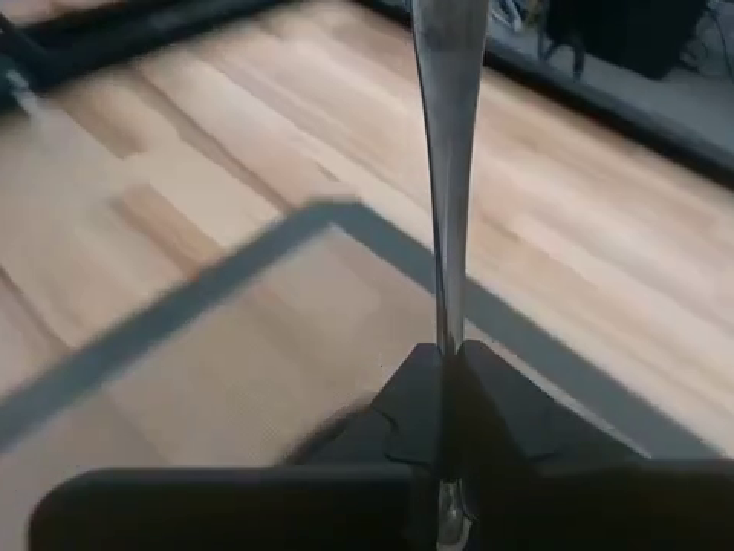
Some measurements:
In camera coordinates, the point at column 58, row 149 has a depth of 349 millimeters.
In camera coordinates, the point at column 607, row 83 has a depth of 2071 millimeters.
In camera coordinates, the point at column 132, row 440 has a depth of 228 millimeters.
